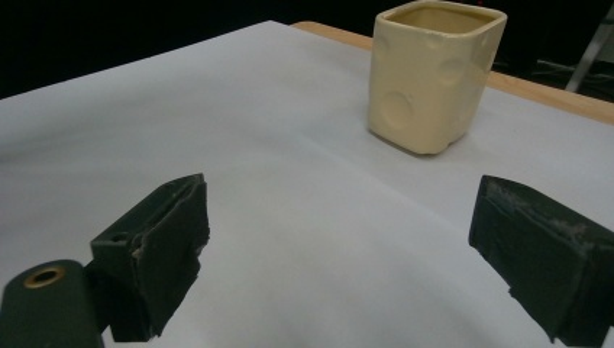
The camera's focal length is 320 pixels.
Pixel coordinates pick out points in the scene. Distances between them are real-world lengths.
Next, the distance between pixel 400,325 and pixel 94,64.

28.3 inches

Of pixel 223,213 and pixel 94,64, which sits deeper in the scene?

pixel 94,64

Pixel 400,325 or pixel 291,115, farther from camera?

pixel 291,115

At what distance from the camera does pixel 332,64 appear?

17.9 inches

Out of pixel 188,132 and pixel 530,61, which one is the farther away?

pixel 530,61

